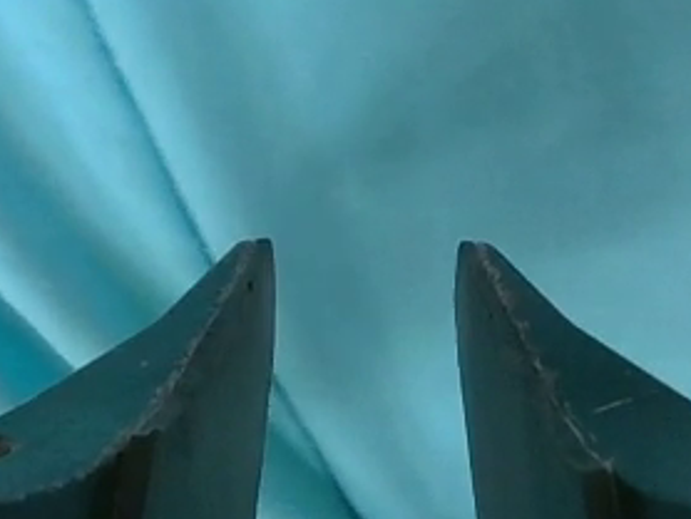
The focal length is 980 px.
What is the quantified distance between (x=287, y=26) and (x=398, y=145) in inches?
1.01

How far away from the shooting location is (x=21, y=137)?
15.1 centimetres

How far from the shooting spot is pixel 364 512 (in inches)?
7.57

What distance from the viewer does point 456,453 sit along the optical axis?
0.182 meters

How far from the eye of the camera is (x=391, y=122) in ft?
0.496

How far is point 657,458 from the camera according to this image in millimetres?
72

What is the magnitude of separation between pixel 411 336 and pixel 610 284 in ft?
0.116

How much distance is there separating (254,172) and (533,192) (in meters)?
0.045

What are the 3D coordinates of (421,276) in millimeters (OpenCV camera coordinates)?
(13, 3, 167)

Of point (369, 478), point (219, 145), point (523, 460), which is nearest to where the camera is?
point (523, 460)

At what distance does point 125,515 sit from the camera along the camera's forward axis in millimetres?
74

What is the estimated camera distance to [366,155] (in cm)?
15.4

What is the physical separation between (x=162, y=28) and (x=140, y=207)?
0.030m

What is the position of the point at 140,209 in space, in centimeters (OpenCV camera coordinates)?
(-3.3, -0.8, 15.8)

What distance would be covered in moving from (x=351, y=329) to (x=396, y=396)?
0.053 ft

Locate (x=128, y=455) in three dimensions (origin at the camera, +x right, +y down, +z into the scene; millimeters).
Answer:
(-17, 15, 75)

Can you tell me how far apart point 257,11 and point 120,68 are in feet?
0.074

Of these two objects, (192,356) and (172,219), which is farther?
(172,219)

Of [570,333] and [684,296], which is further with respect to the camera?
[684,296]

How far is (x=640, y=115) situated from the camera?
0.490ft

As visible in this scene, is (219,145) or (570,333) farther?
(219,145)

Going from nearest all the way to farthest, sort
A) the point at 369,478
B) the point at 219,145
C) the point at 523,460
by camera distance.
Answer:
the point at 523,460, the point at 219,145, the point at 369,478

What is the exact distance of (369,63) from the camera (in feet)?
0.480
